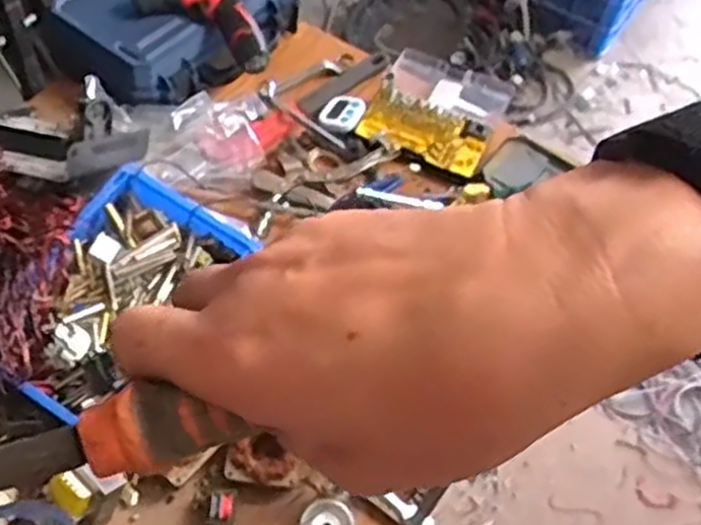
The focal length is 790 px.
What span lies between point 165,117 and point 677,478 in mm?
1391

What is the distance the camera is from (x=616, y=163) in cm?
20.8

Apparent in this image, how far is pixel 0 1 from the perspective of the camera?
1.25 meters

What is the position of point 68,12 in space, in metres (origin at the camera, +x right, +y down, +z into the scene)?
(-0.412, -0.363, 1.153)

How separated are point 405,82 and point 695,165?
1.15 m

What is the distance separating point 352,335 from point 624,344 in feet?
0.19

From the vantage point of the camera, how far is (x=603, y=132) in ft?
8.40

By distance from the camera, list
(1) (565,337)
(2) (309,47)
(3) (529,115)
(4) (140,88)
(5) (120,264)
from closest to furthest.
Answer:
(1) (565,337) < (5) (120,264) < (4) (140,88) < (2) (309,47) < (3) (529,115)

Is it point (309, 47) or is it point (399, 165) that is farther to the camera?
point (309, 47)

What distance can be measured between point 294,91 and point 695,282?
1.16 metres

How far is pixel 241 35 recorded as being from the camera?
1152 mm

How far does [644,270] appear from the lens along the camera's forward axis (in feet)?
0.57

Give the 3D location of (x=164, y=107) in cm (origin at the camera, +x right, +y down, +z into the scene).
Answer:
(-26.9, -22.3, 114.0)

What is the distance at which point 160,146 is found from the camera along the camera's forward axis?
1158 mm

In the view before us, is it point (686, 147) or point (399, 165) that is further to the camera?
point (399, 165)

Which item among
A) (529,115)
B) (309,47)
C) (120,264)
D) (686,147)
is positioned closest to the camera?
(686,147)

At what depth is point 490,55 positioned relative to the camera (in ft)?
8.49

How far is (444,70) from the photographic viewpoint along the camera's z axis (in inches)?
53.30

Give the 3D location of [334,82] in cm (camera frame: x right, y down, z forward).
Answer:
(-2.7, -28.8, 129.7)

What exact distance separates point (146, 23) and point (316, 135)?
0.997ft

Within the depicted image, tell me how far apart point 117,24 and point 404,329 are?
1.12 meters

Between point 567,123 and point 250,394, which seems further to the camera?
point 567,123

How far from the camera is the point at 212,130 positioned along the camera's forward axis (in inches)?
44.96
